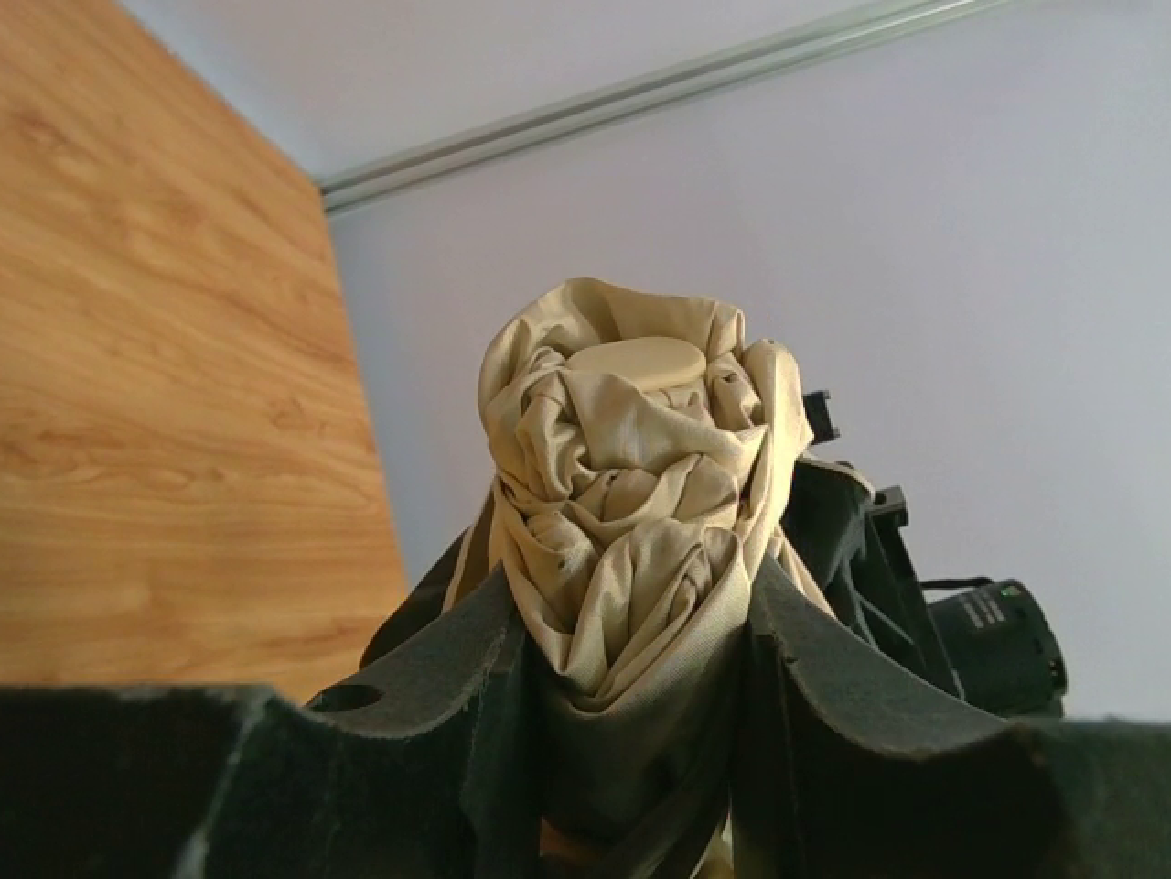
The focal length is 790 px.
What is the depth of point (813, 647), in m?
0.09
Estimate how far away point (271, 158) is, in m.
0.71
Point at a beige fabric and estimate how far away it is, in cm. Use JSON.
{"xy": [626, 526], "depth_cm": 10.2}
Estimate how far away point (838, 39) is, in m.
0.83
